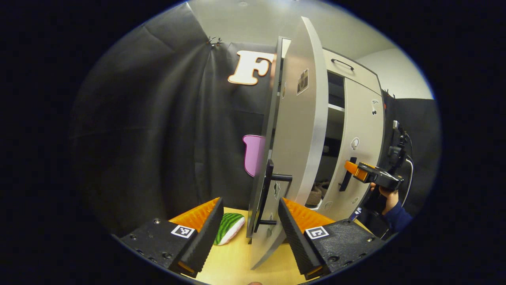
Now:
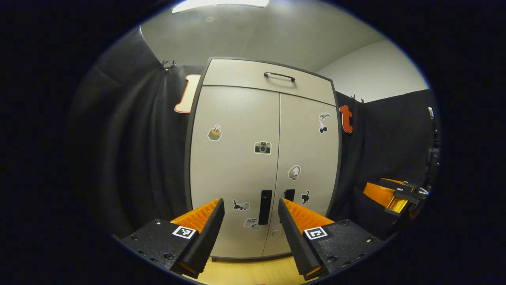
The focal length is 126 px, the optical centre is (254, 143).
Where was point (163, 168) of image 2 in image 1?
[206, 139]
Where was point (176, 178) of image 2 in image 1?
[220, 150]
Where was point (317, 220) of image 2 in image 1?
on the gripper
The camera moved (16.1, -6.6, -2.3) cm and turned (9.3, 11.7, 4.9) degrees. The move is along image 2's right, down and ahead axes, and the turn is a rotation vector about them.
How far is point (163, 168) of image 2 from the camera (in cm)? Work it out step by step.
Match in image 1: (206, 139)
Lens distortion: too large to triangulate
Estimated depth ≈ 59.5 cm
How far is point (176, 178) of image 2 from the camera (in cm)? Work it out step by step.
Match in image 1: (220, 150)
Lens distortion: too large to triangulate
Estimated depth ≈ 62.9 cm
